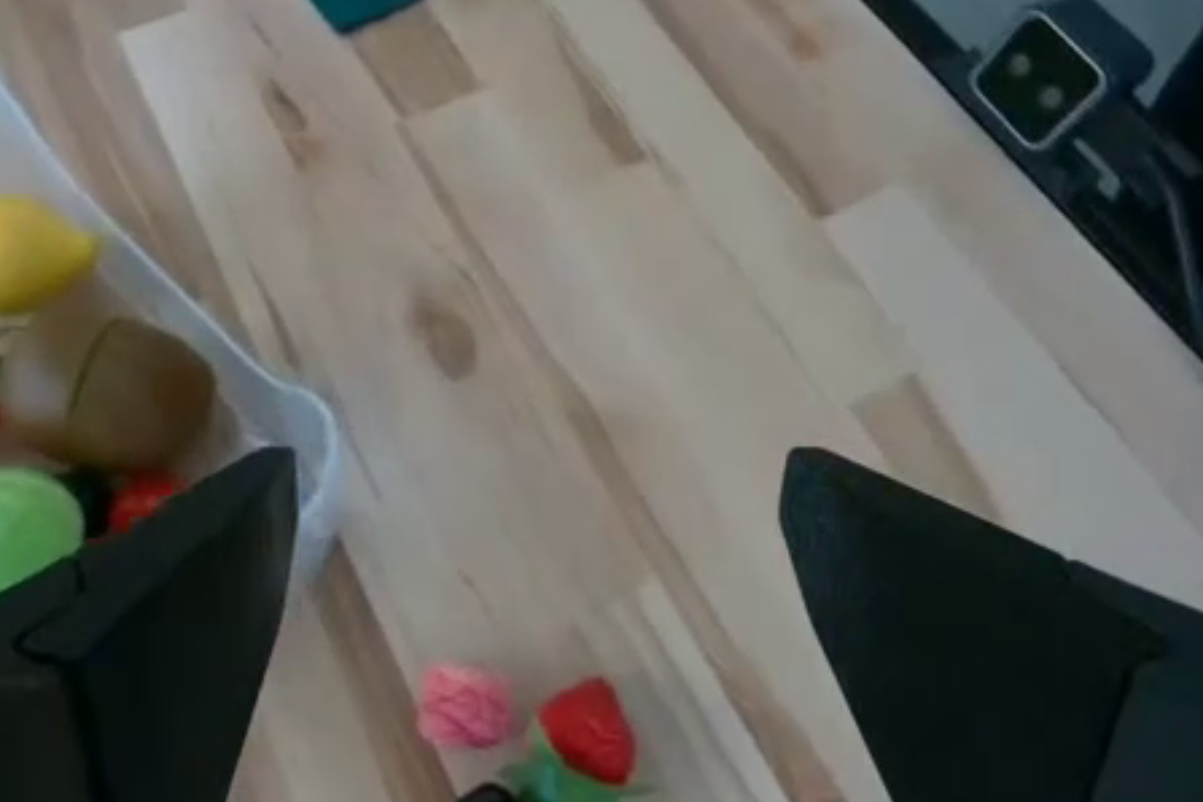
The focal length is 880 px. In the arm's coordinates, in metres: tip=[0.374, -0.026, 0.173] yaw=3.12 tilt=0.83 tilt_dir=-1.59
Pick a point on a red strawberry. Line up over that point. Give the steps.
Red strawberry: pixel (588, 730)
Going straight down, the gripper lands at: (518, 673)
Offset right in the picture ~ 0.018 m
Offset up in the picture ~ -0.019 m
Picture right, in the arm's axes = (cos(yaw), sin(yaw)) = (cos(3.12), sin(3.12)) = (-1.000, 0.022)
Picture up, in the arm's axes = (-sin(yaw), cos(yaw)) = (-0.022, -1.000)
Move = offset right * picture right + offset up * picture up = 0.018 * (-1.000, 0.022) + (-0.019) * (-0.022, -1.000) = (-0.018, 0.019) m
Target = tip + move = (0.374, -0.026) + (-0.018, 0.019) = (0.356, -0.007) m
Length of the move = sqrt((-0.018)**2 + 0.019**2) = 0.026 m
Lined up to begin with (within 0.02 m)? 0.026 >= 0.02, so no
